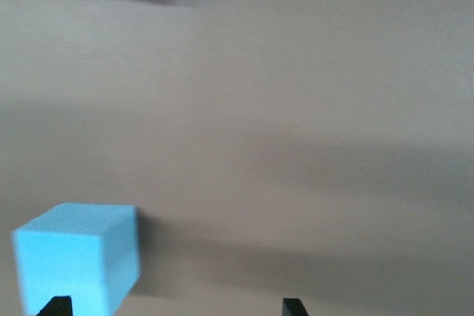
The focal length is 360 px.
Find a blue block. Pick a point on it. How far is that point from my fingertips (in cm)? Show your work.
Where the fingertips would meet: at (180, 306), depth ≈ 16.4 cm
Blue block: at (75, 251), depth ≈ 21.8 cm
Ahead = object depth - fingertip depth = 21.8 - 16.4 = 5.4 cm
Right of the fingertips ≈ -6.8 cm
Down from the fingertips ≈ -1.4 cm
Total distance = √(ahead² + right² + down²) = √(5.4² + (-6.8)² + (-1.4)²) = 8.8 cm
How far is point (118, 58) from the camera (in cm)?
24.4
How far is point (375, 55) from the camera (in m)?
0.218
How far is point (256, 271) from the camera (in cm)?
26.6
